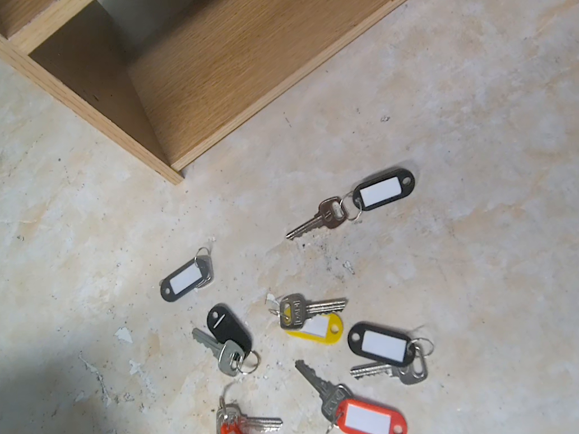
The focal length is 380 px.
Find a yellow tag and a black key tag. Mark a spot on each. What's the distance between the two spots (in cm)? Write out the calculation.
Yellow tag: at (323, 328), depth ≈ 28.7 cm
Black key tag: at (387, 188), depth ≈ 29.5 cm
Offset across the image ≈ 11.3 cm
Depth offset = 29.5 - 28.7 = 0.8 cm
Straight-line distance = sqrt(offset across the image^2 + depth offset^2) = sqrt(11.3^2 + 0.8^2) = 11.3 cm
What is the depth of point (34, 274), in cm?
38.8
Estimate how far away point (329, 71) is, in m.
0.340
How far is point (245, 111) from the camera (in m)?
0.344
